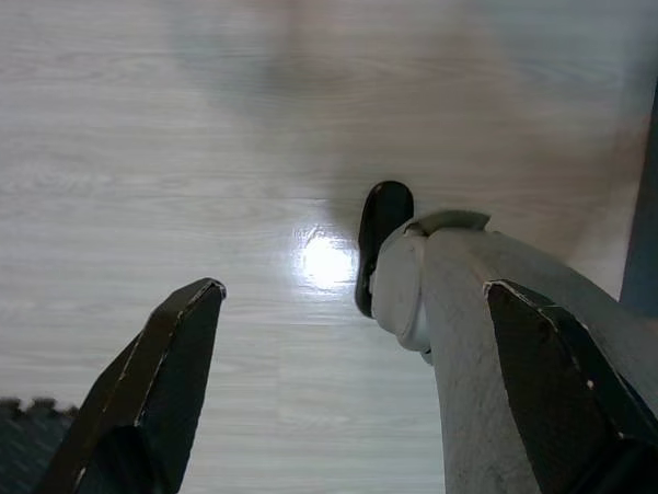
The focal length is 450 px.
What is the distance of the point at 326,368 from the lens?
666 millimetres

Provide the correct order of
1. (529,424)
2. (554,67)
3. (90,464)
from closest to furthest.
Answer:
(90,464) → (529,424) → (554,67)

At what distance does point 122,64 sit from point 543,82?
22.19 inches

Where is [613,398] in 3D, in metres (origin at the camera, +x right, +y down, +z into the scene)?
(0.045, 0.024, 0.069)

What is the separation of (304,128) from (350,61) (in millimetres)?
105

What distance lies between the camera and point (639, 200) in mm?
597

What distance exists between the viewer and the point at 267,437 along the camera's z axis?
2.240 feet

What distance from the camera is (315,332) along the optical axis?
655 millimetres

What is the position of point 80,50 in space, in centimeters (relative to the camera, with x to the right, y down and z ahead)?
(-33.8, -26.7, 60.1)

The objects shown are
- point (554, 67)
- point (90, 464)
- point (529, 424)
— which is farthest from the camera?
point (554, 67)

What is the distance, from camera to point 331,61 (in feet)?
1.92

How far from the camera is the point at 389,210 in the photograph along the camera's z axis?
0.56 m

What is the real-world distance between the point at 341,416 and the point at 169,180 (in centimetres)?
43.4

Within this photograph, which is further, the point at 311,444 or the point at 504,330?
the point at 311,444

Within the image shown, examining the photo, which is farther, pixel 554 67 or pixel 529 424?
pixel 554 67

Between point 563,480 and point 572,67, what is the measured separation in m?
0.64

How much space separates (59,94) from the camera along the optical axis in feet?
1.98

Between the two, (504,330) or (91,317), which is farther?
(91,317)

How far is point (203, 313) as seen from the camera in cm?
9.5

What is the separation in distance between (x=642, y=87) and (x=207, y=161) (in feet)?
1.92

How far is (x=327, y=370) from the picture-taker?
2.189 ft

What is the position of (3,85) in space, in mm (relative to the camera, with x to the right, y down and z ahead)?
(-440, -218, 599)

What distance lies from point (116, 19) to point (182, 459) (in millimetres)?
675
